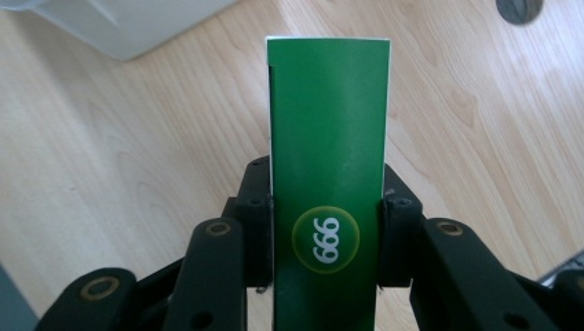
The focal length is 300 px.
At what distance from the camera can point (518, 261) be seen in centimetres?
29.3

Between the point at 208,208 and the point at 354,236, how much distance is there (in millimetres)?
198

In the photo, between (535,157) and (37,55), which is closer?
(37,55)

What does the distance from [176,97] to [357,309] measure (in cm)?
22.4

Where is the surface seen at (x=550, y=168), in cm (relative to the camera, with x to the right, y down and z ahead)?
(25.4, 0.4, 29.2)

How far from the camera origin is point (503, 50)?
0.920 feet

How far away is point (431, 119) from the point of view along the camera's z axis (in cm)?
27.6

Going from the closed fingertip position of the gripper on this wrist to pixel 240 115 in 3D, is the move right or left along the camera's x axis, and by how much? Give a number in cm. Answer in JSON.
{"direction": "left", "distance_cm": 5.3}

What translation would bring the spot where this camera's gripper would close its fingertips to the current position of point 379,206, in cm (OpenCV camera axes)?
(1.5, 0.4, -3.2)

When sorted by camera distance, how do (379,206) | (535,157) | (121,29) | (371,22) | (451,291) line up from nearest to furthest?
1. (451,291)
2. (379,206)
3. (121,29)
4. (371,22)
5. (535,157)

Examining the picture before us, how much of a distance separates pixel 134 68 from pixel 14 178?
13.0 centimetres

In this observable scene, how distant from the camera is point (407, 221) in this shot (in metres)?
0.077

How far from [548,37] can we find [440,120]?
13.5 centimetres

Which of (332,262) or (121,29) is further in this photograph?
(121,29)

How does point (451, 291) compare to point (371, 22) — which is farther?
point (371, 22)

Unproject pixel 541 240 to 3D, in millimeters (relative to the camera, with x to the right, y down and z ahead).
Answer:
(248, 75, 294)

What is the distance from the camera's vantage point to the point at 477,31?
277 mm

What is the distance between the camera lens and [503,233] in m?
0.289

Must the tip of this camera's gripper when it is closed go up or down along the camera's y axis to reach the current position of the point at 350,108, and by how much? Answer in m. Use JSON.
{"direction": "up", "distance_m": 0.021}

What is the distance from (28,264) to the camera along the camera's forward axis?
0.244 meters

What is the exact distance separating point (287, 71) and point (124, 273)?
0.057 m

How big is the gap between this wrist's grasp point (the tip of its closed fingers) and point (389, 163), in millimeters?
180

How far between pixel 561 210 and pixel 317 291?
33.6cm

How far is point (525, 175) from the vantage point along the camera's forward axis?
0.289 meters

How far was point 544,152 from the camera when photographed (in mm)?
290

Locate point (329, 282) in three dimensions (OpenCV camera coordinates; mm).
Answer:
(11, 32, 83)

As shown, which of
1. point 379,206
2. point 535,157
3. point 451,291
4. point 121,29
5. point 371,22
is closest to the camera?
point 451,291
